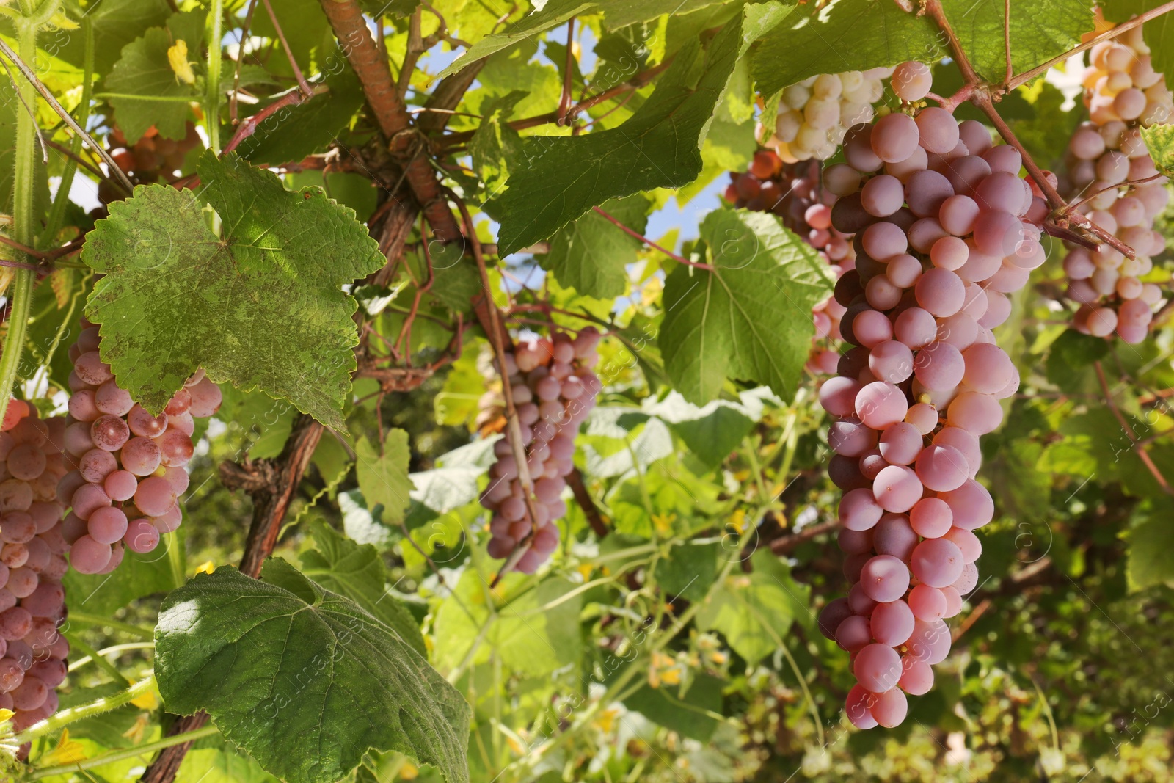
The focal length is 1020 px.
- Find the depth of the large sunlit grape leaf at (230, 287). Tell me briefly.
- Roughly 16.6 in.
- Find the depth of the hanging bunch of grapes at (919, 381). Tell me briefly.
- Roughly 15.6 in.
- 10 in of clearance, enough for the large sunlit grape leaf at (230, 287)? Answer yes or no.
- Yes
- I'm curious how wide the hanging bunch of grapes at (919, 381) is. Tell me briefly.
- It's about 2.9 in across.
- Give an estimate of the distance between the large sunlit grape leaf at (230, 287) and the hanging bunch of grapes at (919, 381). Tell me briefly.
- Just about 11.0 in.
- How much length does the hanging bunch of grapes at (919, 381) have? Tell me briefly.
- Best guess, 9.8 in.
